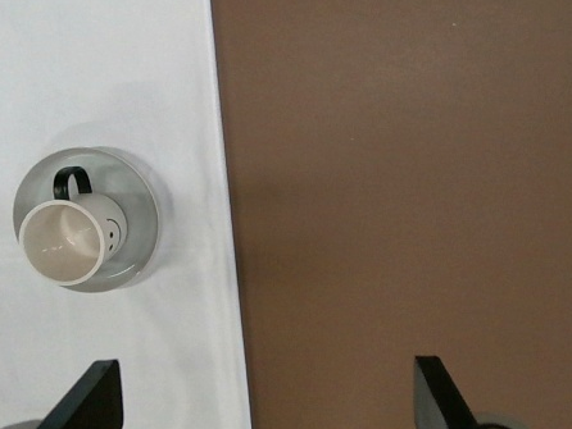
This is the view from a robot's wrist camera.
depth reading for the spot at pixel (51, 380)	69 cm
distance from the spot at pixel (267, 251) to the spot at pixel (232, 146)	14 cm
range to the spot at pixel (495, 106)	57 cm
the spot at pixel (399, 172) depth (from camera)	60 cm
the spot at pixel (267, 251) camera range	63 cm
dist the spot at pixel (399, 172) to the spot at pixel (78, 122)	40 cm
